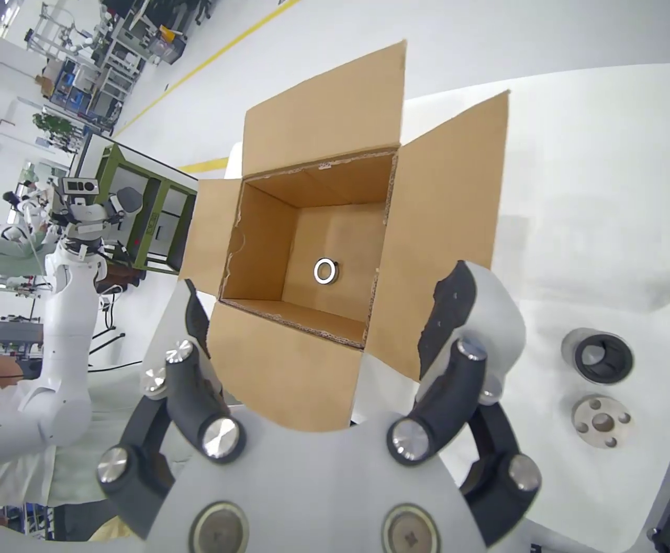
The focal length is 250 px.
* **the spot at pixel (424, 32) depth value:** 1.185 m
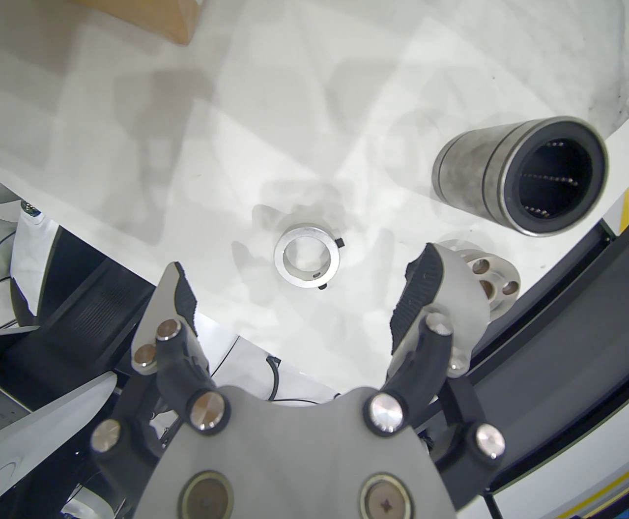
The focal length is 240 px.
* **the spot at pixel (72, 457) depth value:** 0.749 m
